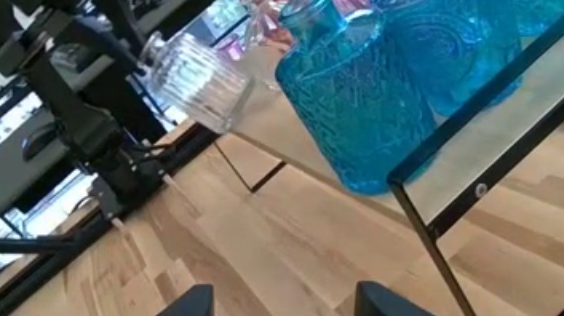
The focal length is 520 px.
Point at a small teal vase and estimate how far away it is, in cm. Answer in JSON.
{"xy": [349, 88], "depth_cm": 25.4}
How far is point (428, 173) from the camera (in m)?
0.28
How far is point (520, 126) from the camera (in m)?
0.26
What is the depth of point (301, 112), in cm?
27.5
